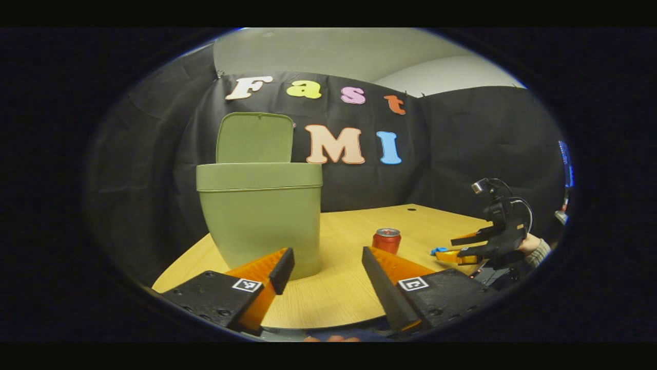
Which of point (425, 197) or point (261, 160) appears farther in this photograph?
point (425, 197)

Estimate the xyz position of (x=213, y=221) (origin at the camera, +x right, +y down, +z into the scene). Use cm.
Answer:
(-16.9, 5.7, 18.8)

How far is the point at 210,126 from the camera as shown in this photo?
0.70 meters

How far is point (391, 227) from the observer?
611mm

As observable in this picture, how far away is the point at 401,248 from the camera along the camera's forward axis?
1.358 feet

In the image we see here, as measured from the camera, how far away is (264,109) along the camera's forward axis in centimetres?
79.7

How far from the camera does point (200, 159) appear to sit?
700mm

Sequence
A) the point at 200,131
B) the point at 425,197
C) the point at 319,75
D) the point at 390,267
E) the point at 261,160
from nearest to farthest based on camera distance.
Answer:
the point at 390,267, the point at 261,160, the point at 200,131, the point at 319,75, the point at 425,197

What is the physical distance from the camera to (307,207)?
244 millimetres

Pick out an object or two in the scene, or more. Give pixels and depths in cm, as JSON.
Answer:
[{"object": "red pop can", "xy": [386, 239], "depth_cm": 30.3}, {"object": "paper", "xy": [439, 251], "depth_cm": 30.7}, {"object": "wooden table", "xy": [348, 288], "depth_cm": 25.5}, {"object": "green bin", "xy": [259, 215], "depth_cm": 21.1}]

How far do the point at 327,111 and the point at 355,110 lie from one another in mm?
188

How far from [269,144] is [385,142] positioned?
800mm

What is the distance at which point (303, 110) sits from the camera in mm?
852

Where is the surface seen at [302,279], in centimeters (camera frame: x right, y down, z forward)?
(-5.5, 22.1, 28.4)

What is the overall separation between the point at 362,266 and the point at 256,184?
312mm

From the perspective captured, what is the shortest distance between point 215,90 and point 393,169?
4.402 ft

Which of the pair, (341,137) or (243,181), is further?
(341,137)

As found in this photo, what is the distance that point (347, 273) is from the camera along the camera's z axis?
309mm
